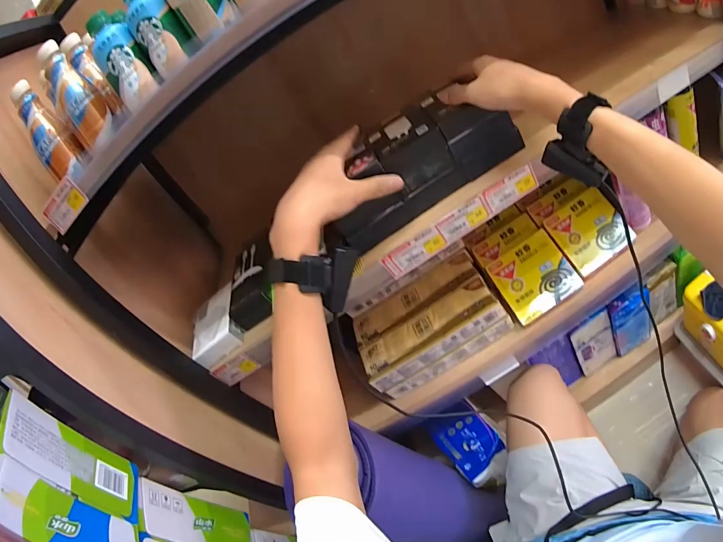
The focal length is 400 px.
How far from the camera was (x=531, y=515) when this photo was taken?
54.8 centimetres

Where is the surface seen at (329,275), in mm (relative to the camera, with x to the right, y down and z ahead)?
(-34, 5, 415)

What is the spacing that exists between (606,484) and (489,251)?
0.51m

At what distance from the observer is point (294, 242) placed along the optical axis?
0.38 m

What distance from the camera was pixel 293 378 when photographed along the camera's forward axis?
379 millimetres

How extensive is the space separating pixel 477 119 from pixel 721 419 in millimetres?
749

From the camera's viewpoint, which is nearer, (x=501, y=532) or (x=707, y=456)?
(x=707, y=456)

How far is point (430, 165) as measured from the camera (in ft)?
1.55

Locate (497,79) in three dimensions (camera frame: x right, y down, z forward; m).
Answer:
(0.137, -0.202, 0.371)

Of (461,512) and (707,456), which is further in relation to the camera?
(461,512)

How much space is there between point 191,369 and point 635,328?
0.90 meters

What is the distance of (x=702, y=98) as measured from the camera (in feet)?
1.85

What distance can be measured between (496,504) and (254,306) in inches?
26.58

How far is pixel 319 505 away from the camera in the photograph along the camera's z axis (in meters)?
0.32

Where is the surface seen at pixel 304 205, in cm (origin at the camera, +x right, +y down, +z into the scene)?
(-5.7, -6.2, 39.0)

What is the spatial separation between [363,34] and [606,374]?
3.076 feet

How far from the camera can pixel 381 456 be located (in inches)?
21.62

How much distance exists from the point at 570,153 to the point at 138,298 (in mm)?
586

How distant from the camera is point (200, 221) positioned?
80.1cm

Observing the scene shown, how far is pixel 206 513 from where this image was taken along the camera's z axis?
497 millimetres
